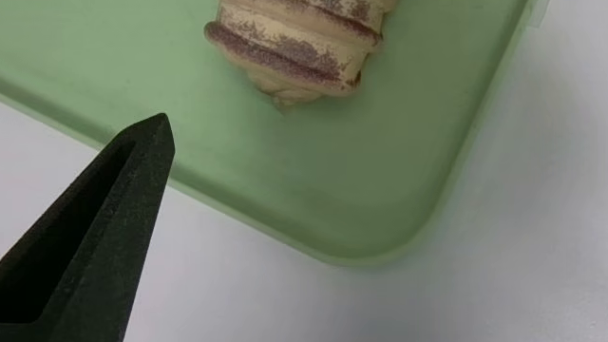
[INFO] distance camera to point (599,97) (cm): 21.2
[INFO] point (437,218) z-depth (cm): 22.3
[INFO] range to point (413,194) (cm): 22.5
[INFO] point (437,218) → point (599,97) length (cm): 7.3
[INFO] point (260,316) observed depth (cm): 23.8
